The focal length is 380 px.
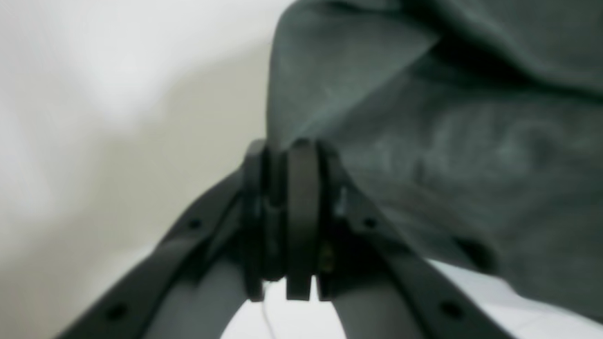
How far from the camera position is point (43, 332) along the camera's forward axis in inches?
8.65

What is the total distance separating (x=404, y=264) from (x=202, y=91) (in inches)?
7.99

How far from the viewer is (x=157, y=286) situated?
0.065 metres

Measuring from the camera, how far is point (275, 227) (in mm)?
98

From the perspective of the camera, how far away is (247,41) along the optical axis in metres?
0.246

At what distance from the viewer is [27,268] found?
0.755ft

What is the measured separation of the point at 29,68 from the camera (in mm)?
263

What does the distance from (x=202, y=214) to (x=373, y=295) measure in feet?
0.141

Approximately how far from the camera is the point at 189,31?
0.825ft

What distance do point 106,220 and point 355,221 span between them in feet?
0.664

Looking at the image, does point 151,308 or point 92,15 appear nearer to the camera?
point 151,308

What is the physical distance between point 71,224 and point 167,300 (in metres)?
0.212

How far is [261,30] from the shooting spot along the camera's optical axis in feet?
0.805

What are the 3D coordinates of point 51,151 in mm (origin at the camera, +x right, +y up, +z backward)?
(-169, 12, -247)

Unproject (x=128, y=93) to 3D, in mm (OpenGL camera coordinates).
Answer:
(-116, 51, -250)

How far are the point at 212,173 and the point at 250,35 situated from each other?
92 millimetres

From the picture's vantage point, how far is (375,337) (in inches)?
3.03

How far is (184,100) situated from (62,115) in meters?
0.088

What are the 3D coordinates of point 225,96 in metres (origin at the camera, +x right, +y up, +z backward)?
(-0.049, 0.047, -0.243)

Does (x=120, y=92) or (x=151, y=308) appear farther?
(x=120, y=92)
